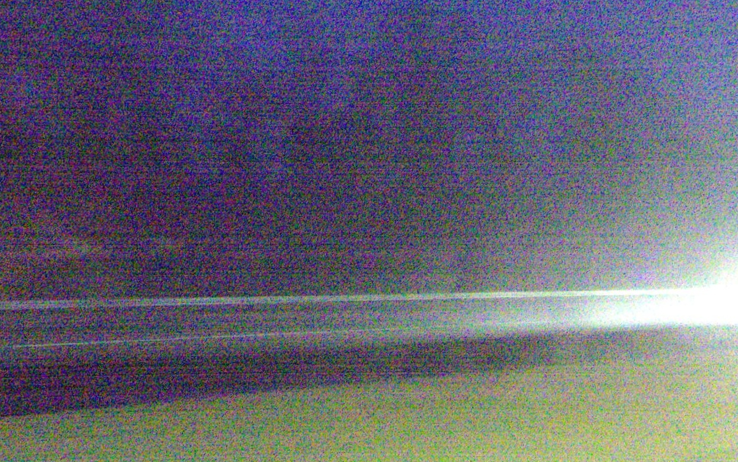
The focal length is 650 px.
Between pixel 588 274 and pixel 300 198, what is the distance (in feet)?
78.8

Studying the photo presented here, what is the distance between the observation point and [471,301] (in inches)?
1442

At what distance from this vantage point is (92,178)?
33.7 metres

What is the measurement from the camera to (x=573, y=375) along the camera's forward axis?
3.49m

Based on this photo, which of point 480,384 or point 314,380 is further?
point 314,380

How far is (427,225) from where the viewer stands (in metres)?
44.9

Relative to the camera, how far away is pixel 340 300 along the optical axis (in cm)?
3388

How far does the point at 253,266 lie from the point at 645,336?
3119 centimetres

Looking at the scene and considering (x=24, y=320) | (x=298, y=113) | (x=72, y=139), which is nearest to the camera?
(x=24, y=320)

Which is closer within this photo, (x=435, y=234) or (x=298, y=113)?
(x=435, y=234)

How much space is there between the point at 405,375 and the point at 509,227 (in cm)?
4748

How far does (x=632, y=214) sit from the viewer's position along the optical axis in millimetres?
52513

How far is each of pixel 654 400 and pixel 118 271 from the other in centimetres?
3214

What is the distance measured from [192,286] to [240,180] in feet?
66.8

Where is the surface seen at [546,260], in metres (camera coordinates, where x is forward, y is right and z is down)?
(48.18, 13.37, 2.10)

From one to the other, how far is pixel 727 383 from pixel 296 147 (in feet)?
161

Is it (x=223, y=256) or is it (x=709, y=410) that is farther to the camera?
(x=223, y=256)

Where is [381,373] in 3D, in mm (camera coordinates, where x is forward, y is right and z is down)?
(3289, 67, 698)

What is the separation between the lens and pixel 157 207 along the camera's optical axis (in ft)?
120

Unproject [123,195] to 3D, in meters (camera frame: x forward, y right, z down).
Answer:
(32.05, -11.68, -1.58)

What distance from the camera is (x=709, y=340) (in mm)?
4494

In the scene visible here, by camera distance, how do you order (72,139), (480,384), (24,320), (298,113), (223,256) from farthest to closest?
(298,113), (223,256), (72,139), (24,320), (480,384)

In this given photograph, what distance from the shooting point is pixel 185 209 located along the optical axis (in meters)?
36.6
